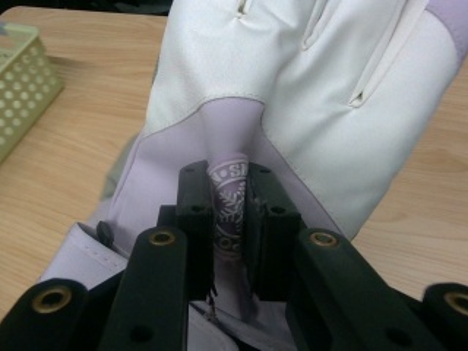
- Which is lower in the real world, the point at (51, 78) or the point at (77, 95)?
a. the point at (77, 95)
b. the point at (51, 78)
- a. the point at (77, 95)
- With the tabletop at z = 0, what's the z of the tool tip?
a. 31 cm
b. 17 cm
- b. 17 cm
